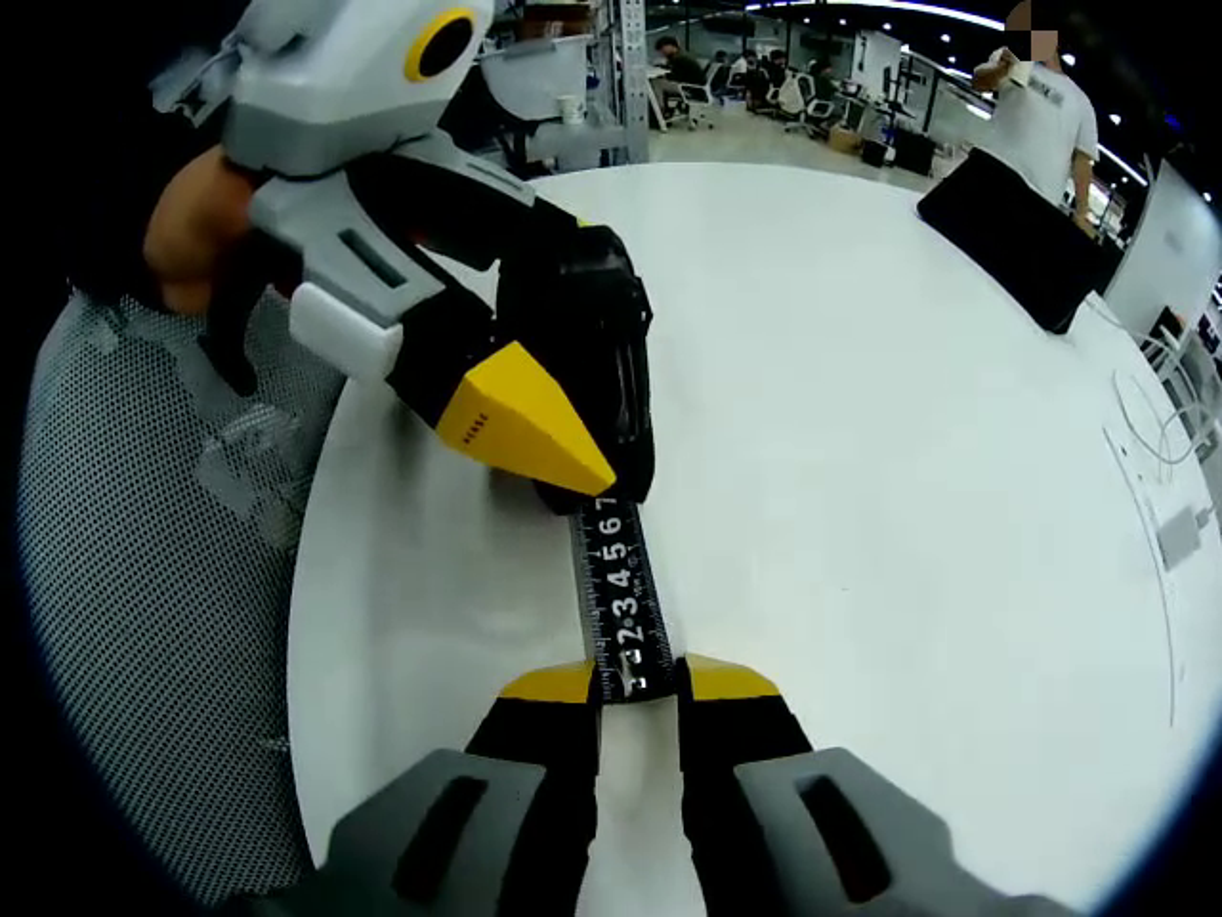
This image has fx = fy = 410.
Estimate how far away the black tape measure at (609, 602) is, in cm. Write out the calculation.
True span: about 2.4 cm
Endpoints: (582, 608), (655, 592)
Span in the image = sqrt((655 - 582)^2 + (608 - 592)^2) = 75 px
Depth = focal length * true span / span in the image = 410 * 2.4 / 75 = 13.1 cm
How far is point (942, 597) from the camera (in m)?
0.12
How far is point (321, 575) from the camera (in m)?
0.15
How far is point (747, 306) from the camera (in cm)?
21.6
